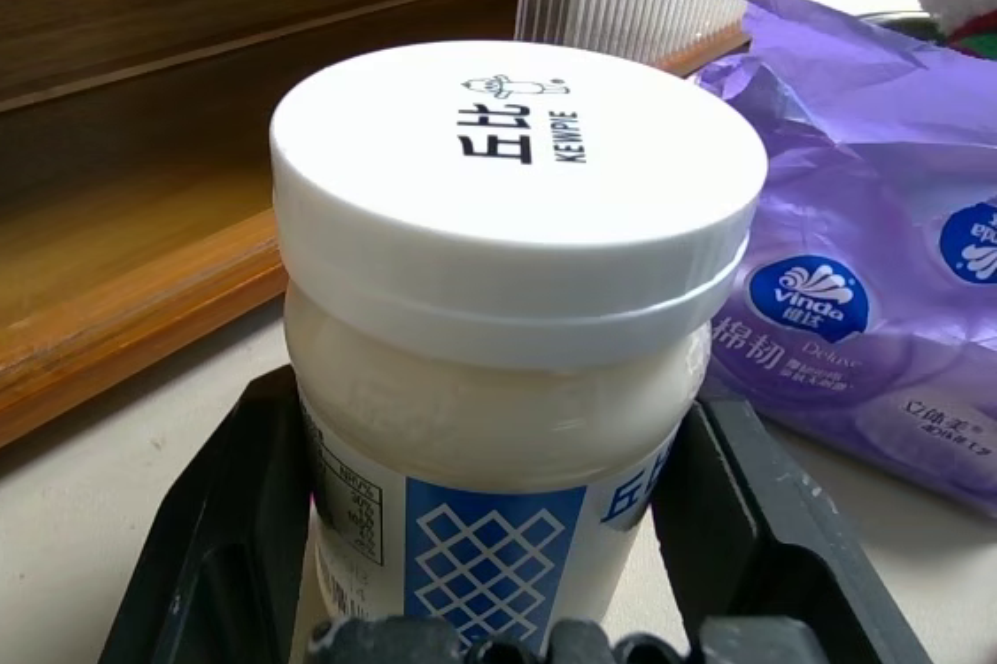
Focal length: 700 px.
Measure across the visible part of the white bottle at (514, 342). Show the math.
Physical span ≈ 4.6 cm
Opposite edges: (289, 296), (700, 381)
Span in the image = √((700 − 289)² + (381 − 296)²) = 420 px
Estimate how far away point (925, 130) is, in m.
0.15
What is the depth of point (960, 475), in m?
0.15
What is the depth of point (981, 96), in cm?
15.2
